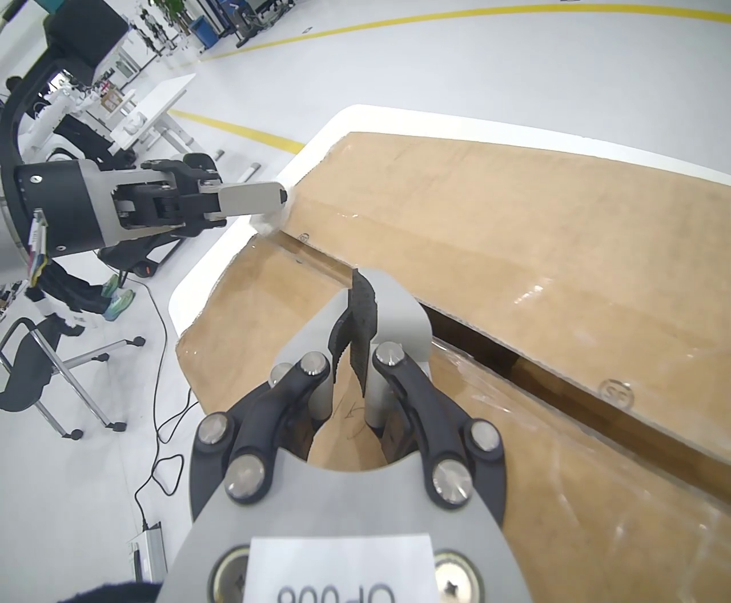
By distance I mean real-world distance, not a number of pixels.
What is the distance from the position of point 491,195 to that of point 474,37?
2.127 meters

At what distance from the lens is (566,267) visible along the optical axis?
11.2cm

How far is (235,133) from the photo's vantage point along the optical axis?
2364 mm

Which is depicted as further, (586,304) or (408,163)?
(408,163)

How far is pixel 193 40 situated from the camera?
4.952 m

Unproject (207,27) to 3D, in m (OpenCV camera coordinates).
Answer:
(-2.641, -4.782, 4.566)

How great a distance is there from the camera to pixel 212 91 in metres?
3.329

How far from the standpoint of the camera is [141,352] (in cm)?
155.1

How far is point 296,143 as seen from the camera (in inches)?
71.57

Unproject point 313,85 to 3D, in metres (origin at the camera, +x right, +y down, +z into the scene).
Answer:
(-0.327, -1.655, 2.132)

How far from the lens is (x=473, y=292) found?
12.5 cm

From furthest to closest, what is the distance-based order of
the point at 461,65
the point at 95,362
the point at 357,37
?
the point at 357,37 → the point at 95,362 → the point at 461,65

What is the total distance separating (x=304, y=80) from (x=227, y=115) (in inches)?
37.85

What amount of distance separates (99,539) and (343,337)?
1.894 metres

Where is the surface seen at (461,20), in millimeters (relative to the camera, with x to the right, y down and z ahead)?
(712, -1796, 1669)

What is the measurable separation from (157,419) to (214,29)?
21.335 ft

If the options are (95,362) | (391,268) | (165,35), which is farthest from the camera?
(165,35)

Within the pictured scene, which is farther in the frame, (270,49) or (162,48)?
(162,48)

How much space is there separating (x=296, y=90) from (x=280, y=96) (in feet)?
0.557

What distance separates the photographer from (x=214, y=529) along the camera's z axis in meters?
0.051

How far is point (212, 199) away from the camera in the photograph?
0.565 ft

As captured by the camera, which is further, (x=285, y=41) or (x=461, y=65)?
(x=285, y=41)

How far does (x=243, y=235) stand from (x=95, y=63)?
1.352 feet
